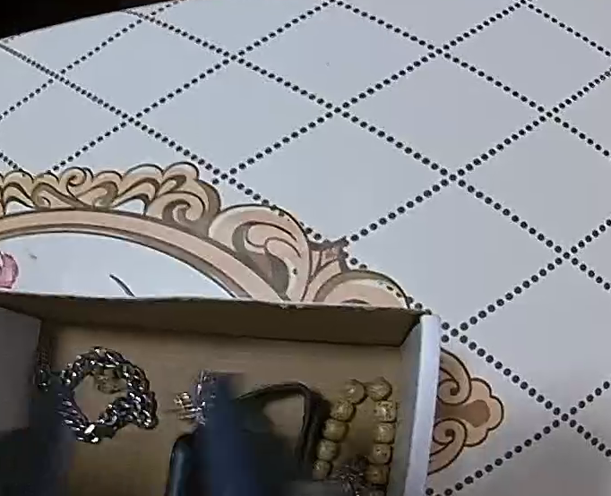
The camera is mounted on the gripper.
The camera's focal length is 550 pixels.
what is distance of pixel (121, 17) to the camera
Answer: 29.1 centimetres
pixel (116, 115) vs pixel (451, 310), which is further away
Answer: pixel (116, 115)
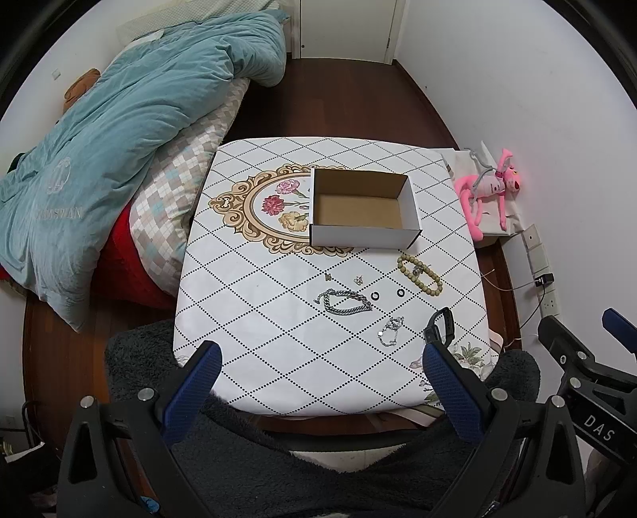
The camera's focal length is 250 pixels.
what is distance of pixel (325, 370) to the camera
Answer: 34.6 centimetres
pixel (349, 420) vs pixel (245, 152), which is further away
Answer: pixel (349, 420)
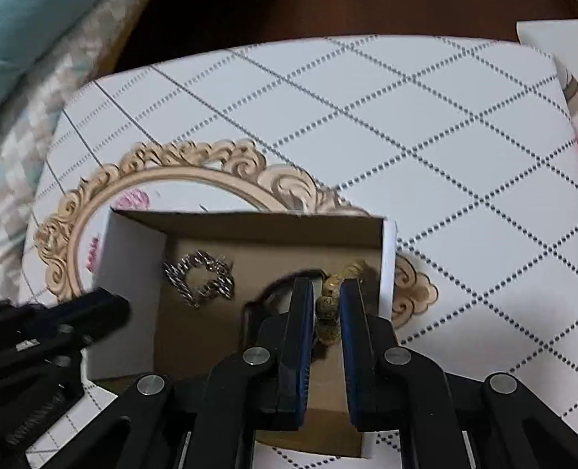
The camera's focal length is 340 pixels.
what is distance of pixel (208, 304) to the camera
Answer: 24.6 centimetres
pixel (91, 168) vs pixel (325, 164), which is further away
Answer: pixel (91, 168)
